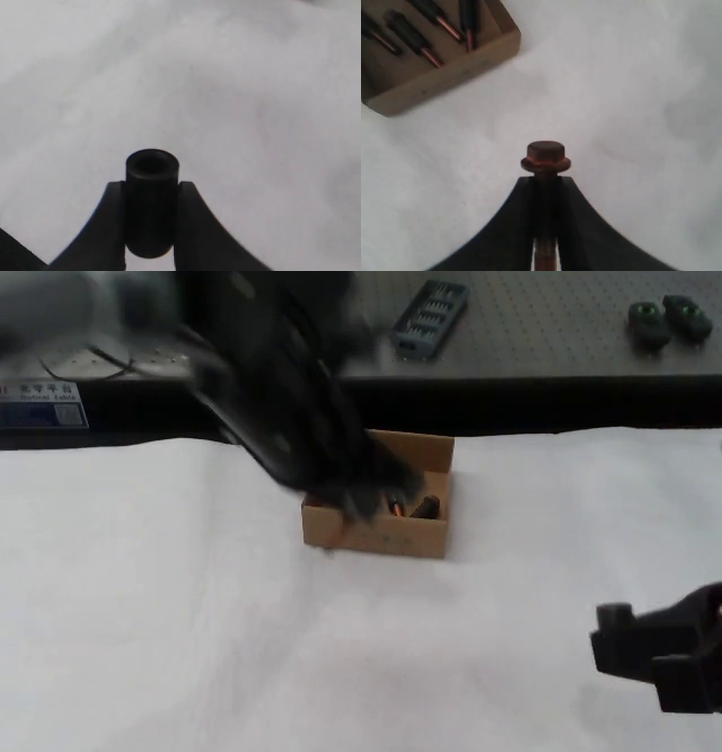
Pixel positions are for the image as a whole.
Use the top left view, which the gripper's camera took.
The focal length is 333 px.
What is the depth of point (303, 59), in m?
0.342
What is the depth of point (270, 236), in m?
0.299
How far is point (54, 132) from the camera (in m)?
0.416
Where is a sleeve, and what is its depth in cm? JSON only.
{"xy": [152, 218], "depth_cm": 10.5}
